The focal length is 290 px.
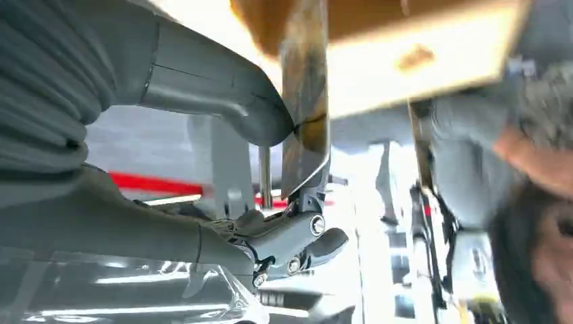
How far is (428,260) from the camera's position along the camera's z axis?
172.4cm

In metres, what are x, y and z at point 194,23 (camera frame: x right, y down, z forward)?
(-0.116, -0.176, 0.364)

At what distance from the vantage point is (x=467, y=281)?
1518 millimetres

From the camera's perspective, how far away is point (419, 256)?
173.9cm

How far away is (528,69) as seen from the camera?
1.605 ft

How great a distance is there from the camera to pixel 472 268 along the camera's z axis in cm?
151.3

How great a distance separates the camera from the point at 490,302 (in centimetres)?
146.0

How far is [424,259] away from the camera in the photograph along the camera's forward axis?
5.638 feet

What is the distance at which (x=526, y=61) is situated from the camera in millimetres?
469

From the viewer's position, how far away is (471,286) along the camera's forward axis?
4.935 feet
